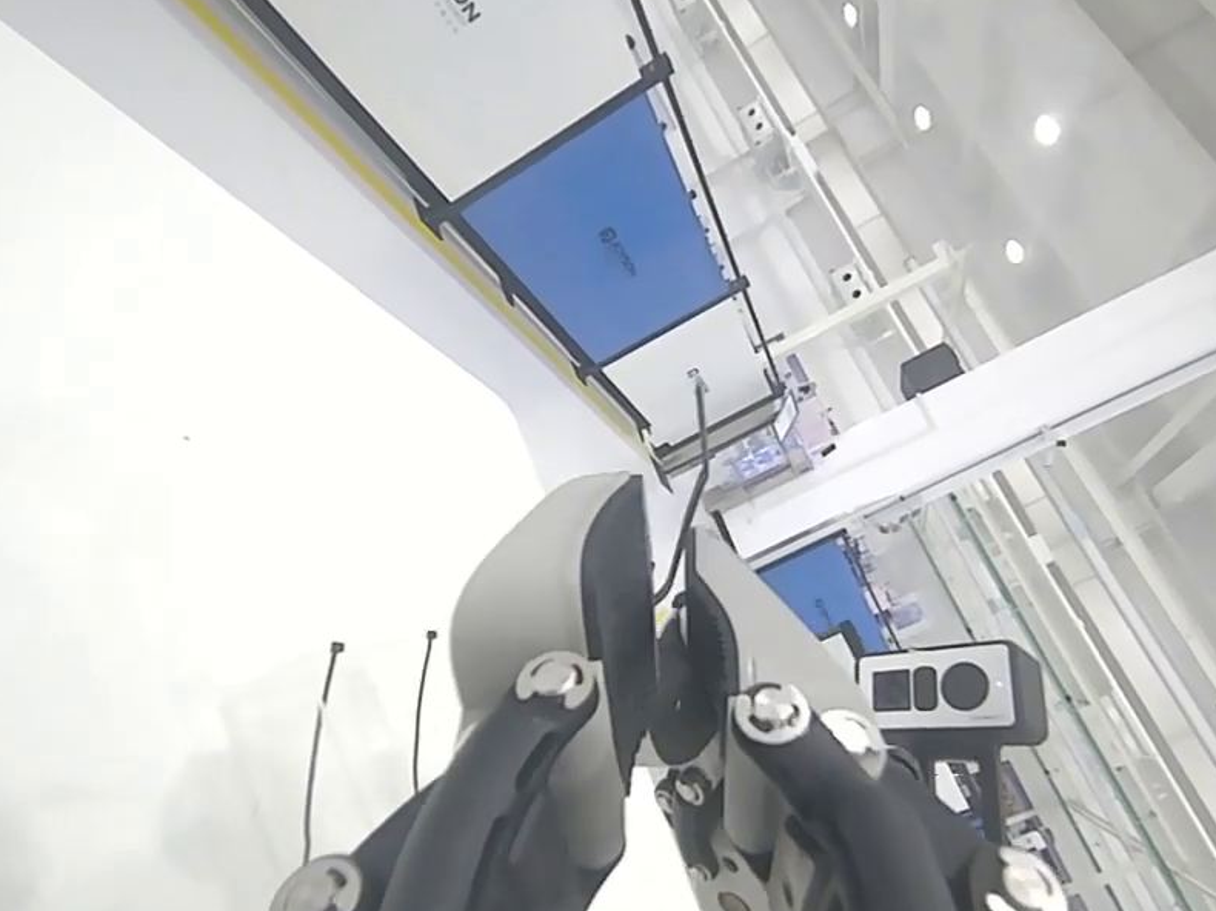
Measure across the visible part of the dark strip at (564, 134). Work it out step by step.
True span: about 98.5 cm
Opposite edges: (433, 224), (669, 63)
Apparent span = sqrt((669 - 433)^2 + (224 - 63)^2) = 286 px
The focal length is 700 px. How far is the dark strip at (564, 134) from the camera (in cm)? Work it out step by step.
Depth = focal length * true span / apparent span = 700 * 98.5 / 286 = 241.1 cm
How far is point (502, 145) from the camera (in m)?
2.332
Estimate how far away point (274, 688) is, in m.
0.323
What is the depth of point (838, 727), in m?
0.091
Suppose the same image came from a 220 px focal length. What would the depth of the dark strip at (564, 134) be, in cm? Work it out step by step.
Depth = focal length * true span / apparent span = 220 * 98.5 / 286 = 75.8 cm
